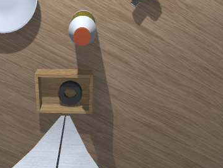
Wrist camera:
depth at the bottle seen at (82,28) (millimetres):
427
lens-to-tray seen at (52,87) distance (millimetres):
643
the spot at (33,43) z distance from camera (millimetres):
597
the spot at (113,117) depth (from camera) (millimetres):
696
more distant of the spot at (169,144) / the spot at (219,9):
spot at (169,144)
